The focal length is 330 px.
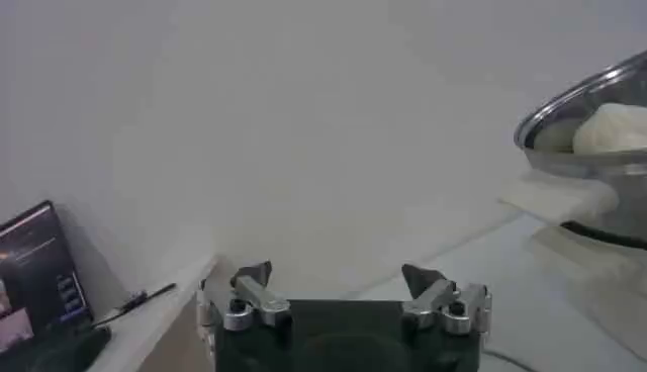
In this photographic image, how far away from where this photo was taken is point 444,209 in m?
0.627

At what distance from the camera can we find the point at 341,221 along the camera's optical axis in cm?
64.4

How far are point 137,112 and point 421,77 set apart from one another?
0.516 m

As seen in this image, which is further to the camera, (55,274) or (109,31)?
(55,274)

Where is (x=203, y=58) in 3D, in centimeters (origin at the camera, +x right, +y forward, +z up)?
(-20.7, 58.5, 22.6)

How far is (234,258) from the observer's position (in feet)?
2.218

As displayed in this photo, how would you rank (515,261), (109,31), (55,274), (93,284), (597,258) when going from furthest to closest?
1. (93,284)
2. (55,274)
3. (109,31)
4. (515,261)
5. (597,258)

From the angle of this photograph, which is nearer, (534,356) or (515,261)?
(534,356)

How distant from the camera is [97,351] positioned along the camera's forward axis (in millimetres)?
433

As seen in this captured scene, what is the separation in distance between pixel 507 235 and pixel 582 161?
39.7cm

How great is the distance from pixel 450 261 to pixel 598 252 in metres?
0.360

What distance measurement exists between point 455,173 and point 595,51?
0.296m

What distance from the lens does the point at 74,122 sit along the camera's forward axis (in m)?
0.626

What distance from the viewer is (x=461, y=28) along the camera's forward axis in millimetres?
551

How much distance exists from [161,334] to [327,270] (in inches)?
12.96

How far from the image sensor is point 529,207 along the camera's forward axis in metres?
0.262

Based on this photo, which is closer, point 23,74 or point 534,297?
point 534,297

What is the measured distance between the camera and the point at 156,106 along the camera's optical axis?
0.610 meters

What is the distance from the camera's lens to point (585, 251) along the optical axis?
266mm

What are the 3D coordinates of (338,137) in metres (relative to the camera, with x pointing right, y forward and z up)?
(0.031, 0.606, 0.088)

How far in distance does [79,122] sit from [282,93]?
39.3 centimetres

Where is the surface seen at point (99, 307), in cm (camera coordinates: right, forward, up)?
(-48.3, 72.1, -26.5)

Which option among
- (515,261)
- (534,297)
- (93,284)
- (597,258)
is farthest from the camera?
(93,284)
